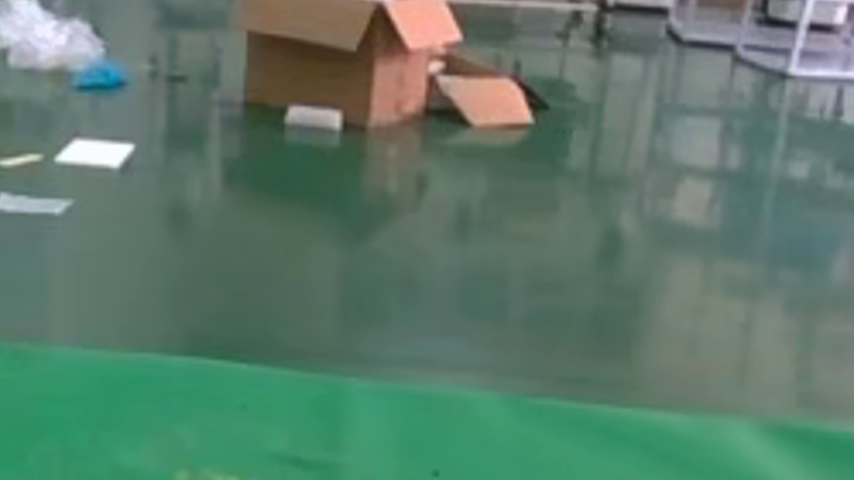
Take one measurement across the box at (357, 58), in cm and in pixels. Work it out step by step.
Real span ≈ 56.9 cm
Opposite edges: (248, 48), (429, 65)
Apparent span = √((429 - 248)² + (65 - 48)²) = 182 px
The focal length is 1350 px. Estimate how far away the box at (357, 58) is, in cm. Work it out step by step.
Distance from the camera = focal length × real span / apparent span = 1350 × 56.9 / 182 = 422.1 cm
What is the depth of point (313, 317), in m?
2.900
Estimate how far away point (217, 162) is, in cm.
376.7
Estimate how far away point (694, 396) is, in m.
2.669
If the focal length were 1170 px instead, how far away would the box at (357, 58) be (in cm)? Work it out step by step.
Distance from the camera = focal length × real span / apparent span = 1170 × 56.9 / 182 = 365.8 cm
